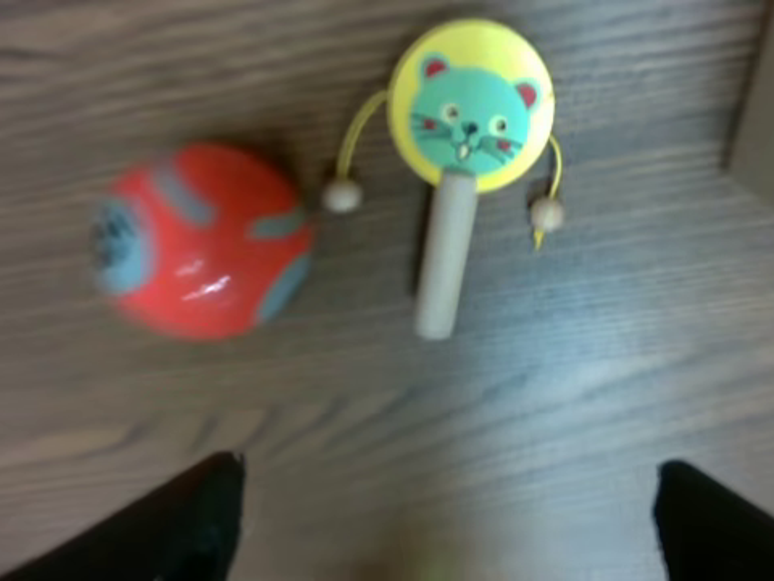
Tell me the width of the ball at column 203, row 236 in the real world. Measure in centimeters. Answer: 6 centimetres or so.
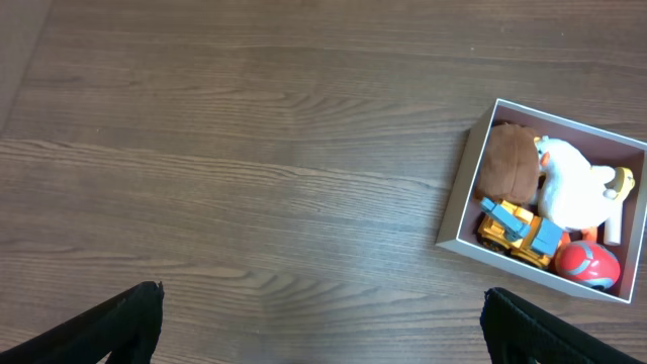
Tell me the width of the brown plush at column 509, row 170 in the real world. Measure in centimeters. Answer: 7 centimetres or so.
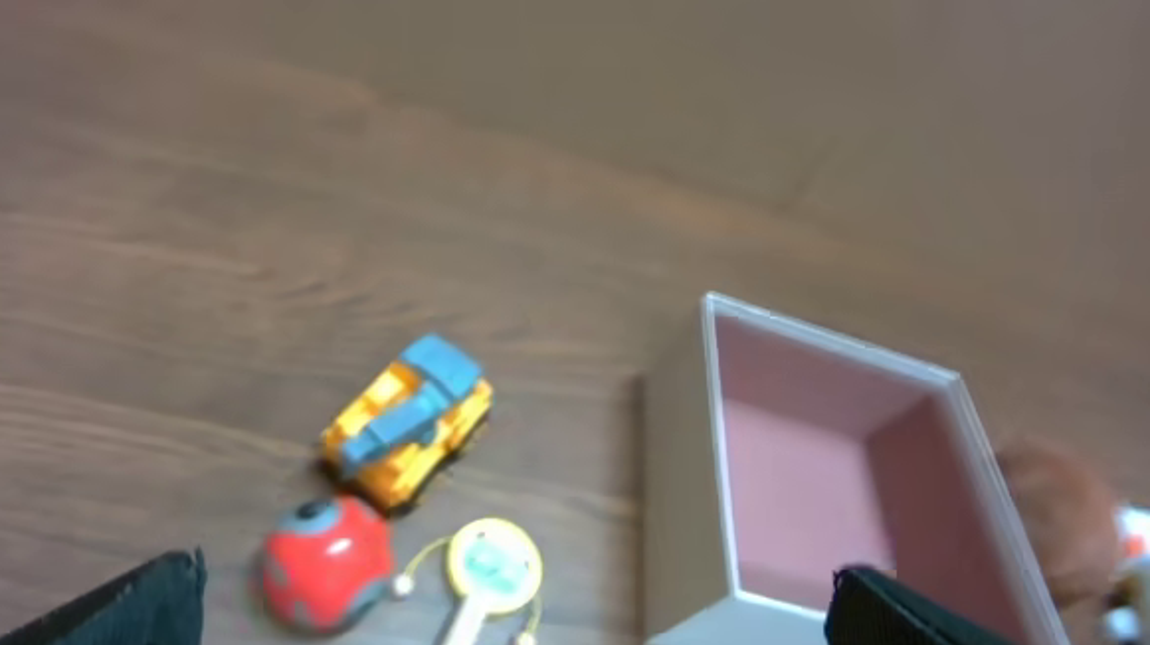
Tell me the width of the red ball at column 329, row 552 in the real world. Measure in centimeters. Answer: 5 centimetres or so.
